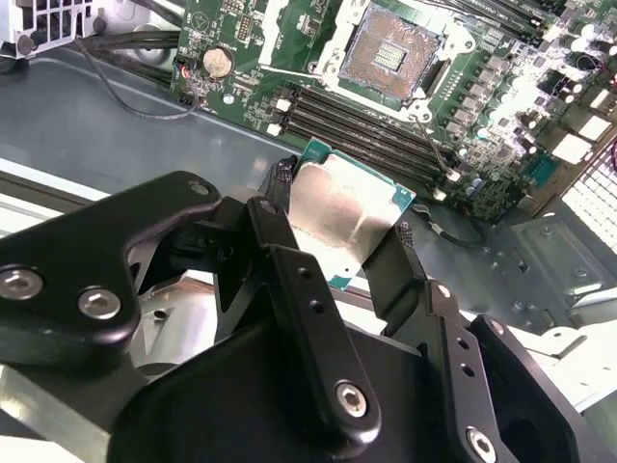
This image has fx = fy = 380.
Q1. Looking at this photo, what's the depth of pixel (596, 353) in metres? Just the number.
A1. 0.234

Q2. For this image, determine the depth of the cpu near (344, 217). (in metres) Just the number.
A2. 0.149

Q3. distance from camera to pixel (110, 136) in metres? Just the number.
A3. 0.230

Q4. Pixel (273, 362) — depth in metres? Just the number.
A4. 0.073

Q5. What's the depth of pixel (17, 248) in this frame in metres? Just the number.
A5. 0.066

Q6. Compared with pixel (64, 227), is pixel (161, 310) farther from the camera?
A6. Yes.

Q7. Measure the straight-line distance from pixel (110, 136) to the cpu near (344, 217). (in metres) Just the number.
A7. 0.165

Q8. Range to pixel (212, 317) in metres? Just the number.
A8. 0.420

